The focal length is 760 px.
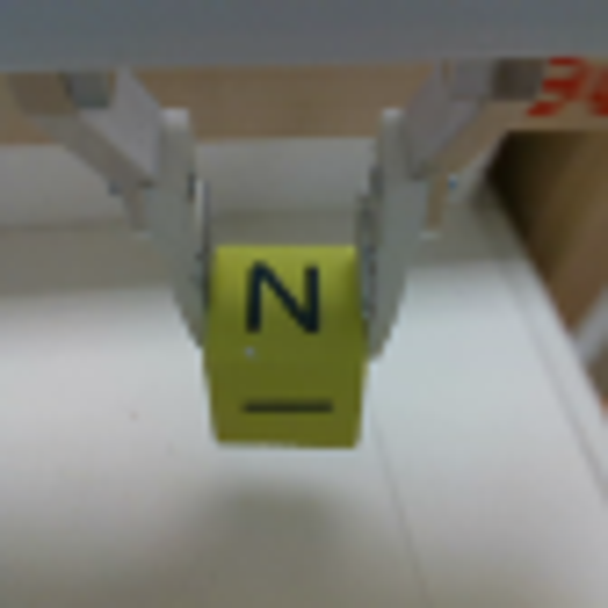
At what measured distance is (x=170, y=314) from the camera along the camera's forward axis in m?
0.33

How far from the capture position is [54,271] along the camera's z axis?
1.112ft

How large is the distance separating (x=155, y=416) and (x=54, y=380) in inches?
1.71

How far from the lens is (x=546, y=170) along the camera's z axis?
360mm

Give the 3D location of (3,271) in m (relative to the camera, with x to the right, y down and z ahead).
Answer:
(-0.134, -0.015, 0.335)

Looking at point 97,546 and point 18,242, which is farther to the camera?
point 18,242

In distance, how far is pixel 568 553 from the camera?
0.29 m

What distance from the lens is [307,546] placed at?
280 millimetres

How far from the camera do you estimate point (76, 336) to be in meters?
0.32

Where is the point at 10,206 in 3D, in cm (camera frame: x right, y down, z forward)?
(-13.4, -4.4, 34.2)

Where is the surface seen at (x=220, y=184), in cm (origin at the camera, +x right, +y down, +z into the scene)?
(-4.3, -5.7, 36.1)

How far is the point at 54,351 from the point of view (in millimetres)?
314

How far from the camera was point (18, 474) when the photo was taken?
0.28 m

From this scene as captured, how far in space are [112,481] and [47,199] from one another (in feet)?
0.44

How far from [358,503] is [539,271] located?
0.16 meters

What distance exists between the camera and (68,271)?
13.39 inches

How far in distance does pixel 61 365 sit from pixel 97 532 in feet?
0.24

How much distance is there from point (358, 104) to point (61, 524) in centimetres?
18.8

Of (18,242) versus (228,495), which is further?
(18,242)

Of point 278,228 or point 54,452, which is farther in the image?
point 278,228

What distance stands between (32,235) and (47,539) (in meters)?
0.14
